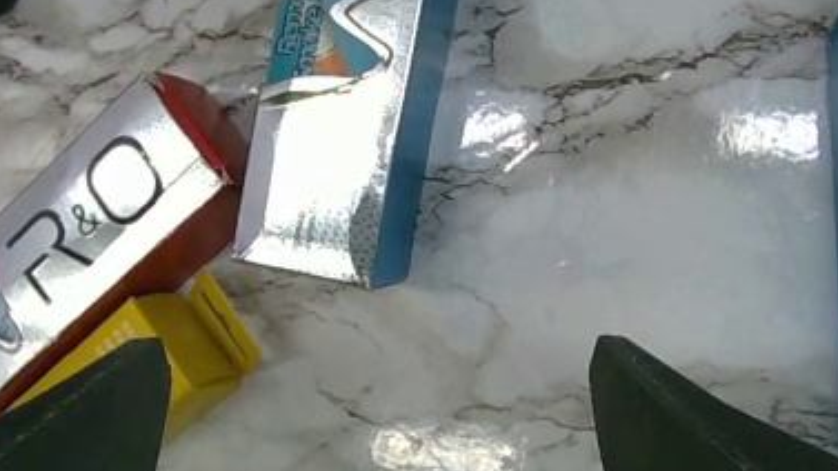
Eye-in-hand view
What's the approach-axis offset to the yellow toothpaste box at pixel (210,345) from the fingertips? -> About 8.5 cm
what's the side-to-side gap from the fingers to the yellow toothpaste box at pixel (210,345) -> Left by 6.1 cm
